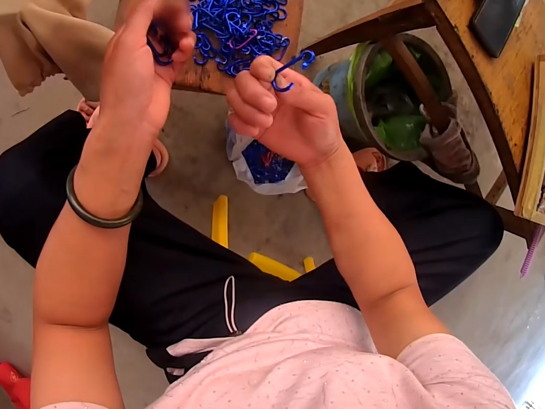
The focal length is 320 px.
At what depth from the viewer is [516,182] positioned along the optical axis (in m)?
0.45

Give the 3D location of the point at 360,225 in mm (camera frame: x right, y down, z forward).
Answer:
(98, 23, 344)

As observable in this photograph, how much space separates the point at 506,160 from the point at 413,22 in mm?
286

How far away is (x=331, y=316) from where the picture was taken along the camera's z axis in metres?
0.40

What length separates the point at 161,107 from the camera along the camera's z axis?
0.24m

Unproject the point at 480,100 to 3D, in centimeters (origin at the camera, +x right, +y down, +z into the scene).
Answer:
(32.7, -16.6, 39.8)

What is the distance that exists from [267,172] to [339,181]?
47.2cm

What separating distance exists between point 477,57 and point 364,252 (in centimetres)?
32.4

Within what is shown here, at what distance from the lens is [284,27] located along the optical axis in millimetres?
449

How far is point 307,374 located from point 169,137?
2.103 feet

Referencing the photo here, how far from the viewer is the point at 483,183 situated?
121.9 cm

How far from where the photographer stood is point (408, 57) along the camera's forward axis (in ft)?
1.61

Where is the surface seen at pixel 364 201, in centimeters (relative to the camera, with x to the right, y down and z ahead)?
(10.3, -0.4, 34.4)

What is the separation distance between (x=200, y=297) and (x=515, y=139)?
56.4cm

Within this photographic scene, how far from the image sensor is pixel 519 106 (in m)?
0.40

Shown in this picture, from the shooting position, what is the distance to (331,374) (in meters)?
0.22

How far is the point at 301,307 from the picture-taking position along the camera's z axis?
15.54 inches
